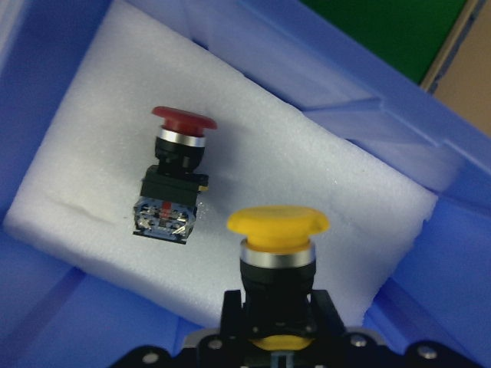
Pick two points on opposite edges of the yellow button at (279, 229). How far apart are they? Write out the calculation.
Actual span ~ 3.5 cm
Edge pixels: (230, 229), (326, 229)
Span in pixels = 326 - 230 = 96 px
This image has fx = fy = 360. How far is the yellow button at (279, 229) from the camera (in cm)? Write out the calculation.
Depth = focal length * actual span / span in pixels = 360 * 3.5 / 96 = 13.1 cm
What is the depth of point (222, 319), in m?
0.12
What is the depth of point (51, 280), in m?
0.22
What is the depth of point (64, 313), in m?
0.20
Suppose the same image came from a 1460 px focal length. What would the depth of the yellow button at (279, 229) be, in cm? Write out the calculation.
Depth = focal length * actual span / span in pixels = 1460 * 3.5 / 96 = 53.2 cm
